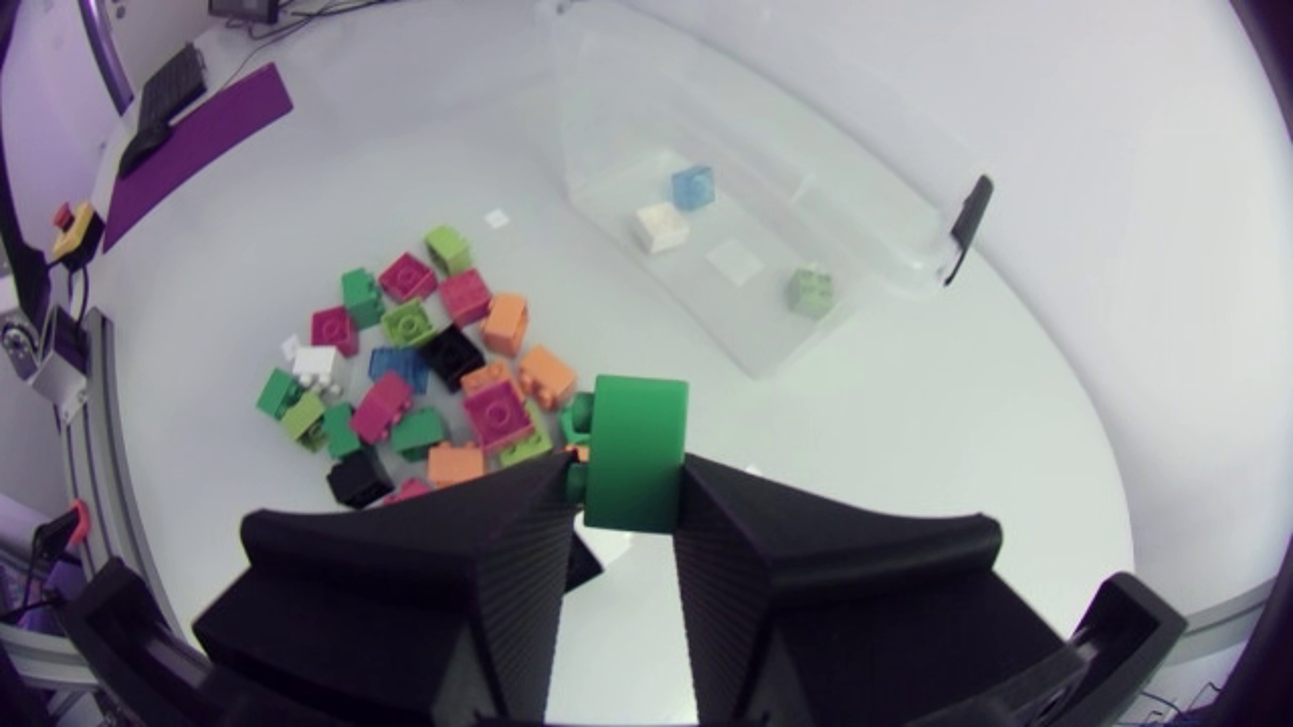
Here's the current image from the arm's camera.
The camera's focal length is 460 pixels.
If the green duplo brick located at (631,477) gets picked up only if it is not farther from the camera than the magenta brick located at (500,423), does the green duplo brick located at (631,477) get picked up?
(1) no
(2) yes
2
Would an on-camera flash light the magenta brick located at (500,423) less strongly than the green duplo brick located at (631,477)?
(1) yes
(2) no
1
